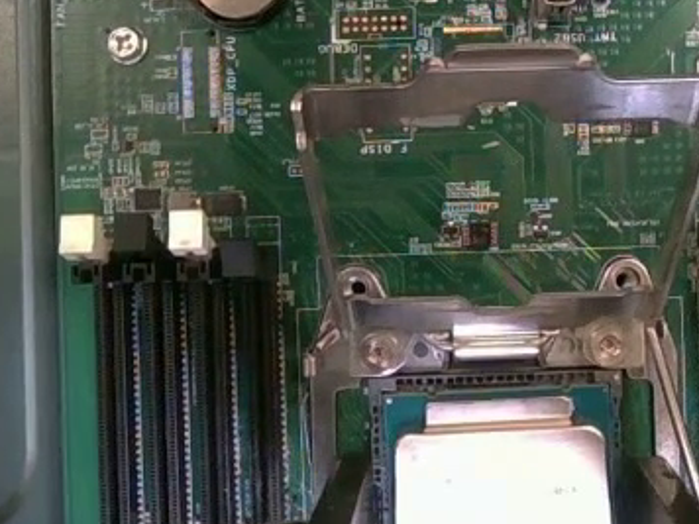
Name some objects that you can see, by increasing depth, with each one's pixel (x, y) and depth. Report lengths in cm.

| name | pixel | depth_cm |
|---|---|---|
| silver screw | [381, 352] | 15.7 |
| silver screw | [126, 46] | 16.2 |

